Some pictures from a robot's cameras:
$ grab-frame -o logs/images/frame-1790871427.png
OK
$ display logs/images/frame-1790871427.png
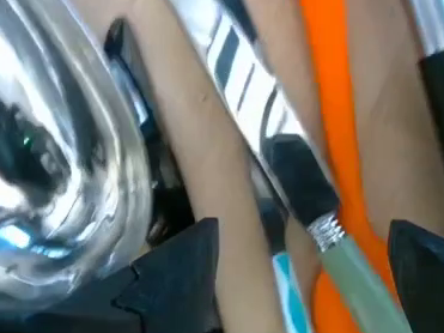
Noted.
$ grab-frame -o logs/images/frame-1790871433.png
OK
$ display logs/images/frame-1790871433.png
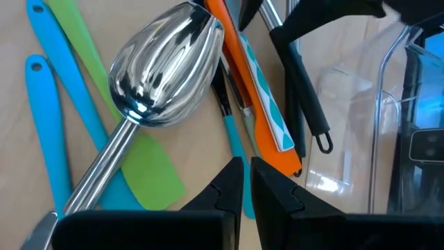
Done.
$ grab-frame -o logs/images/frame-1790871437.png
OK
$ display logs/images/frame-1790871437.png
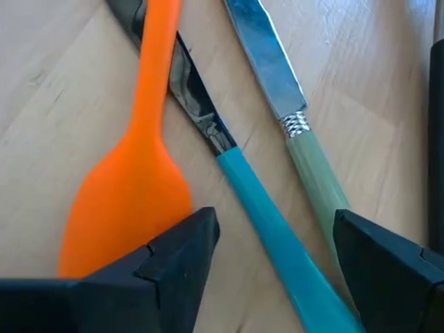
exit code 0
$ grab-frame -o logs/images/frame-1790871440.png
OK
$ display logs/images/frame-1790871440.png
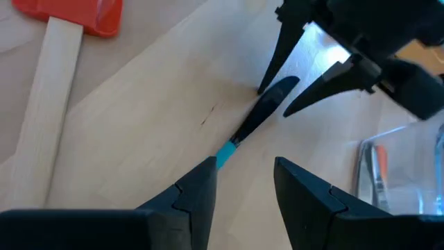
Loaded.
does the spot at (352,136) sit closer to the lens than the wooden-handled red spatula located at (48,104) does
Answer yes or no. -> No.
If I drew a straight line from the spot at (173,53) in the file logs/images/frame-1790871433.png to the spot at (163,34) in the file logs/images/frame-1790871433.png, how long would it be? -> Best guess: 1.6cm.
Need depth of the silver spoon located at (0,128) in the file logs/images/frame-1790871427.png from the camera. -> 12.6cm.
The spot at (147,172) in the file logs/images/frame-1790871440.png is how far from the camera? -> The spot at (147,172) in the file logs/images/frame-1790871440.png sits about 15.7cm away.
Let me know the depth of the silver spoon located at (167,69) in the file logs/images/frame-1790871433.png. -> 16.2cm, roughly.
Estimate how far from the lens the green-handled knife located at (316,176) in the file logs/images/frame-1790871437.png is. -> Roughly 10.3cm.
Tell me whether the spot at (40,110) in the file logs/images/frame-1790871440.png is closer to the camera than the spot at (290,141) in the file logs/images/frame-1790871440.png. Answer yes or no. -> Yes.
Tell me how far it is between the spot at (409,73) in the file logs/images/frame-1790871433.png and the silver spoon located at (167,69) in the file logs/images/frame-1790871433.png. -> About 37.8cm, straight-line.
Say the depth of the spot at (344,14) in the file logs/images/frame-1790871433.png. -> 17.1cm from the camera.
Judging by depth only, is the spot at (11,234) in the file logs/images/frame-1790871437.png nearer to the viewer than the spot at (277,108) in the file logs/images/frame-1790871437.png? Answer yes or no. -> Yes.
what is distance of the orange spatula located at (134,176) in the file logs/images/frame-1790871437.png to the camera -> Roughly 9.6cm from the viewpoint.
